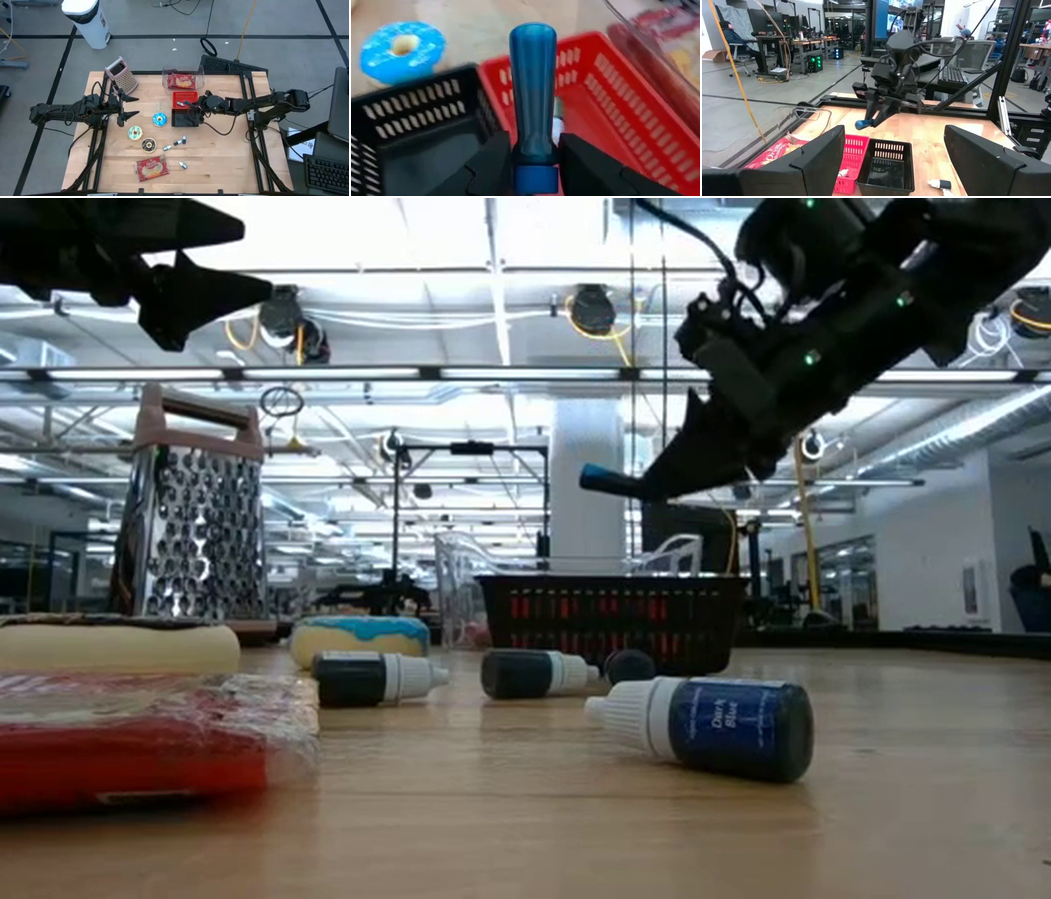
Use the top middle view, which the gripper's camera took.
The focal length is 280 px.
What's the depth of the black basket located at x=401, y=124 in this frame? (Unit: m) 0.224 m
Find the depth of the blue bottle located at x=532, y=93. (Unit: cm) 10.5 cm
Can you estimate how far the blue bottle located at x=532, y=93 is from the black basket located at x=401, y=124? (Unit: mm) 161 mm
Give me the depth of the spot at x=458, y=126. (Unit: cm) 24.5 cm
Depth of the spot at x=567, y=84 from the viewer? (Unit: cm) 27.0 cm
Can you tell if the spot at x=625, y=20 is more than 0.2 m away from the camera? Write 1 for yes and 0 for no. 1
